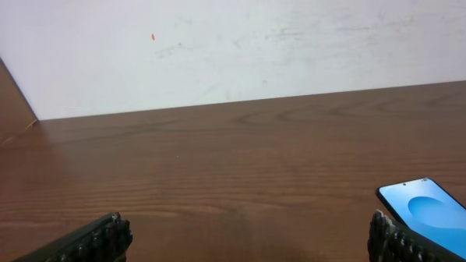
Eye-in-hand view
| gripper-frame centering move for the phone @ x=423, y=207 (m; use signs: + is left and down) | -0.196, 0.121 |
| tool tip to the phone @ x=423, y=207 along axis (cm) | 15.3 |
